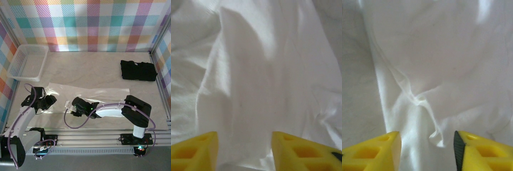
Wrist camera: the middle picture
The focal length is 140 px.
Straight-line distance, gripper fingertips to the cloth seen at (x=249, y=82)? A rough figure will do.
approximately 8 cm
